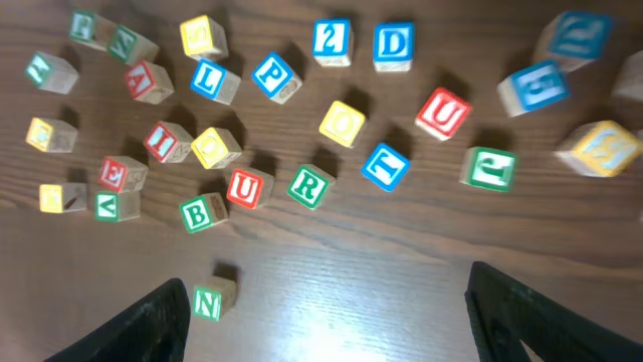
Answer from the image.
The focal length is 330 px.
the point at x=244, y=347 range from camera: 33.9 cm
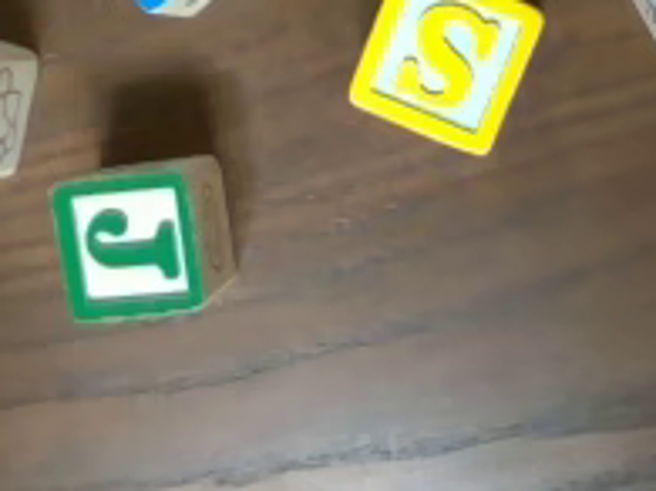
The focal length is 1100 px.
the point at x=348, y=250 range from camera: 25.2 cm
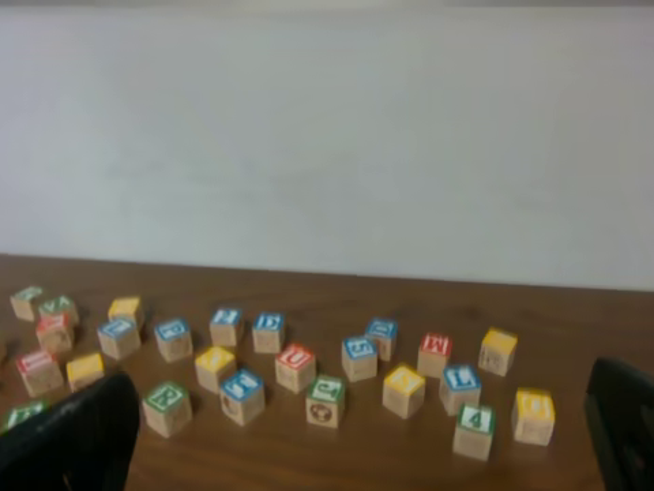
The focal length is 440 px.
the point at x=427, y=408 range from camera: 42.5 cm
